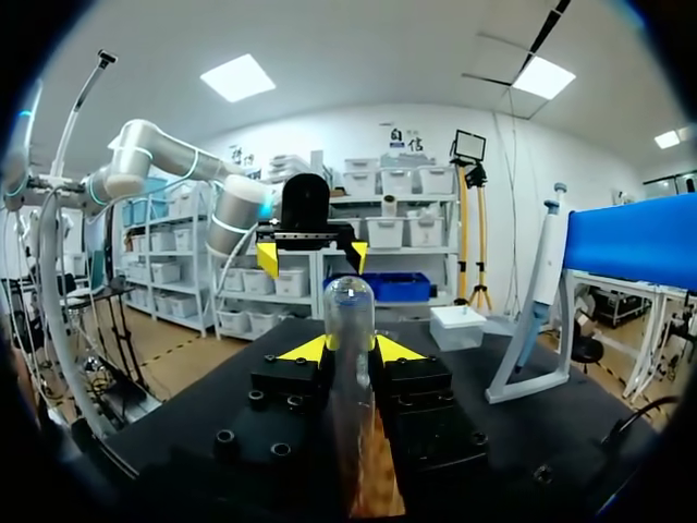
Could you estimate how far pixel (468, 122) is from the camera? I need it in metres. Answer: 2.095 m.
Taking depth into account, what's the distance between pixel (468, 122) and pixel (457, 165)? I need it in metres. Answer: 1.141 m.
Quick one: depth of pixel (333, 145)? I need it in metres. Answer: 2.332 m.
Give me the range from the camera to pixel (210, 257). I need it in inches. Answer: 79.2 in.
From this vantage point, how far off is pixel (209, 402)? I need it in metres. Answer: 0.244 m.
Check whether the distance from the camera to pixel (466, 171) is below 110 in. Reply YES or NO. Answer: YES.
